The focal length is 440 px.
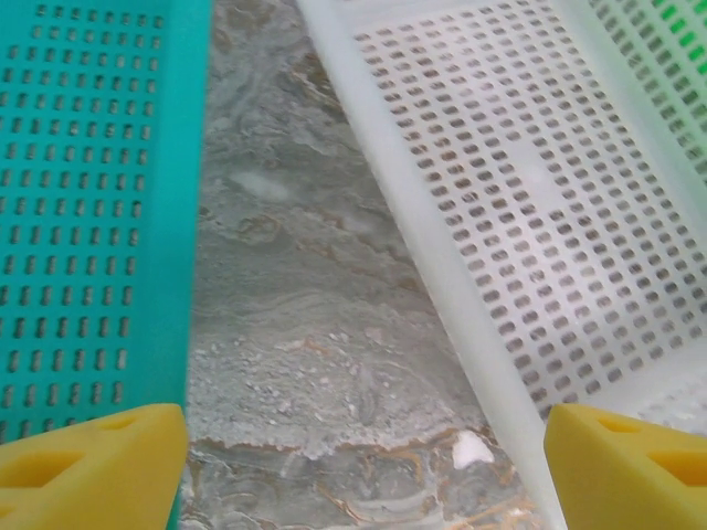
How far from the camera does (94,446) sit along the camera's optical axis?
0.232 ft

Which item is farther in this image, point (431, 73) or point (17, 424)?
point (431, 73)

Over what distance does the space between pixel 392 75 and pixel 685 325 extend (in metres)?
0.230

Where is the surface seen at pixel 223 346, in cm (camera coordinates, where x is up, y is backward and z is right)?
(-4.0, -21.4, -6.7)

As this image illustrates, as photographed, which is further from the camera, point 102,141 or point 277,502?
point 102,141

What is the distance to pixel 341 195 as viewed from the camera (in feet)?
0.809

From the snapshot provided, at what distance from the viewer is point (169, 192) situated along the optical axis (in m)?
0.122

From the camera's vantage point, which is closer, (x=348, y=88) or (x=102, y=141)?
(x=348, y=88)

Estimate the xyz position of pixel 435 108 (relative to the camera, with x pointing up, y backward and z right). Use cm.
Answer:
(9.6, -26.6, 4.7)

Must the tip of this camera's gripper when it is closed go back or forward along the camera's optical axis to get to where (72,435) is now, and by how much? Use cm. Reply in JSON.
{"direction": "back", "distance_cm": 1.8}

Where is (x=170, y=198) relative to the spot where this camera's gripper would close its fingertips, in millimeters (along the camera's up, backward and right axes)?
(54, -28, -54)

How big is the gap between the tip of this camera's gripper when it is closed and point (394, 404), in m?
0.132

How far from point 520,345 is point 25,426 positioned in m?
0.240

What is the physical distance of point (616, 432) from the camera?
0.075 metres

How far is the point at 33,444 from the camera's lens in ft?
0.235

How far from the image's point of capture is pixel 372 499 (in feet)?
0.673

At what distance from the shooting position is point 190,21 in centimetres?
14.0

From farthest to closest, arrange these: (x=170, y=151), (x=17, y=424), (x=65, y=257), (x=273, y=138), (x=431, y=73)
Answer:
(x=431, y=73) > (x=273, y=138) > (x=65, y=257) > (x=17, y=424) > (x=170, y=151)

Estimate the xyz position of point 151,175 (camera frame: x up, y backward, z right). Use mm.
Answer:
(48, -229, -110)

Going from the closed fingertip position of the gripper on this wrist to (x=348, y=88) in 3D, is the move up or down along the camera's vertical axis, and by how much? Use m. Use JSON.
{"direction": "up", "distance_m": 0.092}

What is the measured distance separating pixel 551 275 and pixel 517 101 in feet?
0.382

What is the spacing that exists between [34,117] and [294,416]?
0.208 m

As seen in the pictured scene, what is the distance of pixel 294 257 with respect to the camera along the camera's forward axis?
0.232 meters

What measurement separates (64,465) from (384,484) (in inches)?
6.56

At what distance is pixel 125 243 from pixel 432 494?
7.73 inches

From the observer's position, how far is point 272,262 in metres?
0.230

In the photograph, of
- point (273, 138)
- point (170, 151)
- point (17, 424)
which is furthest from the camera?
point (273, 138)
